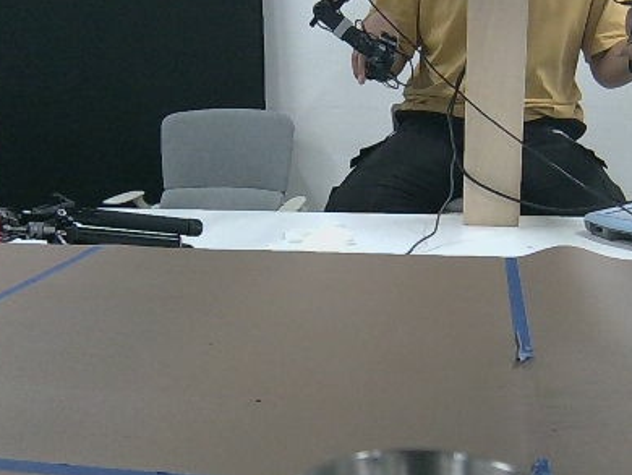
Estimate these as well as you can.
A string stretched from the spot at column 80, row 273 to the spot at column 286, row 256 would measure 0.18 m.
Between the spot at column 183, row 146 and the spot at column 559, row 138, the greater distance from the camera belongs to the spot at column 183, row 146.
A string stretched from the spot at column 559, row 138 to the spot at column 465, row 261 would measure 0.99 m.
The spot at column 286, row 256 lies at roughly 0.70 m from the camera.
